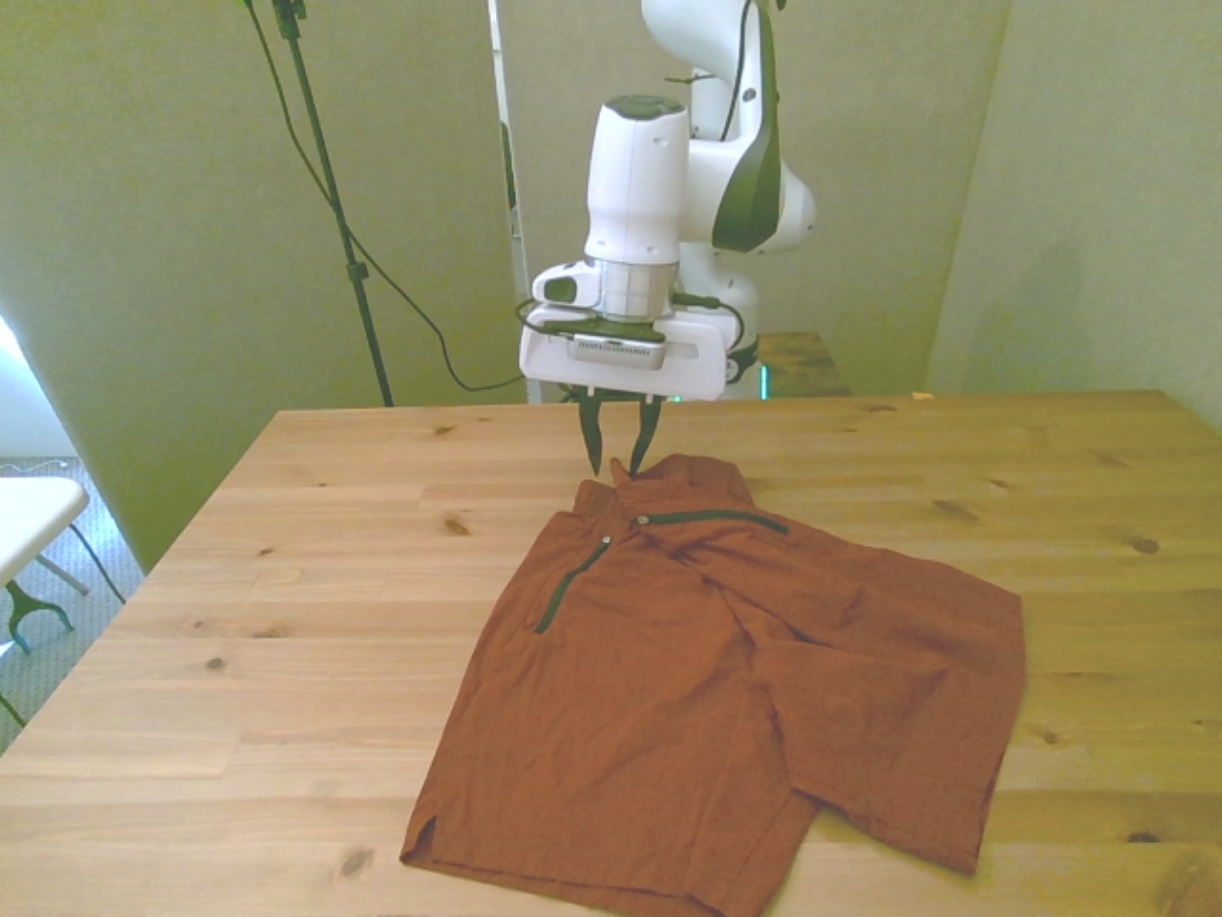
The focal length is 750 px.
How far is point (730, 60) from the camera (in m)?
0.749
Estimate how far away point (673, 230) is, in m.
0.660
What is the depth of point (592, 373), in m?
0.726
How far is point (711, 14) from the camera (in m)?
0.737
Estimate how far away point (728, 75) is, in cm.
77.1
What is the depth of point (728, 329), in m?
0.699
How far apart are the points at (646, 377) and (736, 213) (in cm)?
17.1
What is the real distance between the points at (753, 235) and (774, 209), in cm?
3.0
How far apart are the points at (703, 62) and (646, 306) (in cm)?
30.9
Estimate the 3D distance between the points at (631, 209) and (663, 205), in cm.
2.8
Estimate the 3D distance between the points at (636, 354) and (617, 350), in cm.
1.9
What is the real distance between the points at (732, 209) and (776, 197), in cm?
4.3
